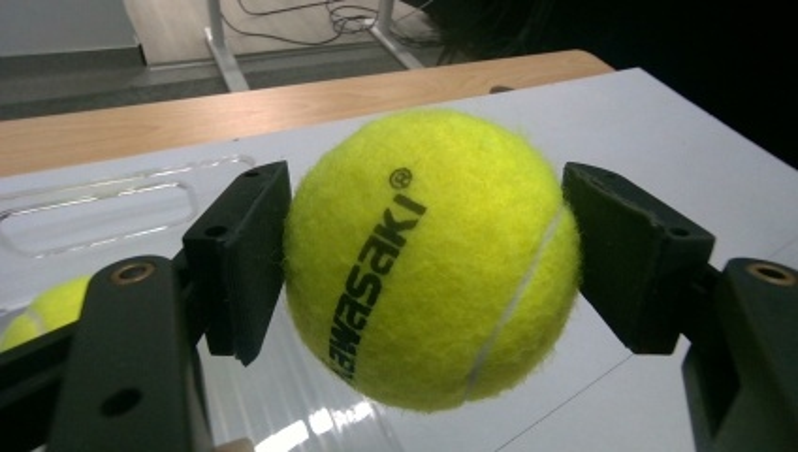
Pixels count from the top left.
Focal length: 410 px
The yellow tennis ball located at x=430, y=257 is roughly 0.055 metres across.
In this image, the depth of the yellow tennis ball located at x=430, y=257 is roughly 0.061 metres.
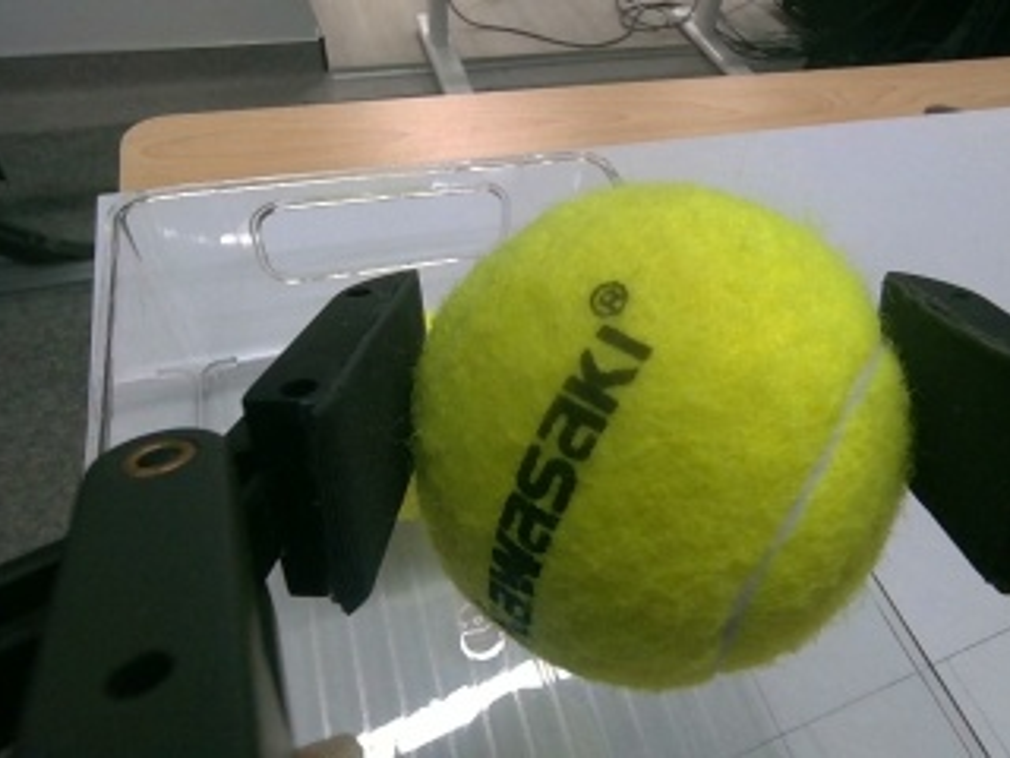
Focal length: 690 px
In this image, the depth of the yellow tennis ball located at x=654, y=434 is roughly 0.061 metres.
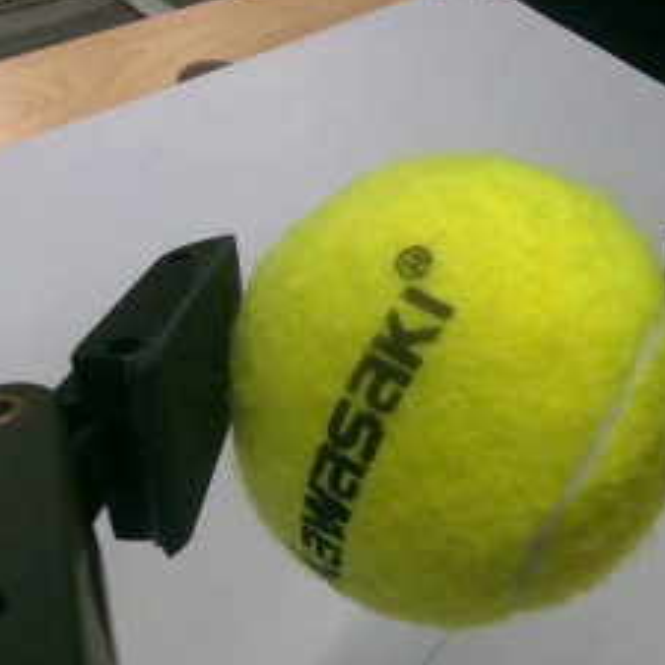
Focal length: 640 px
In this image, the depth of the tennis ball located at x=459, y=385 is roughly 0.061 metres.
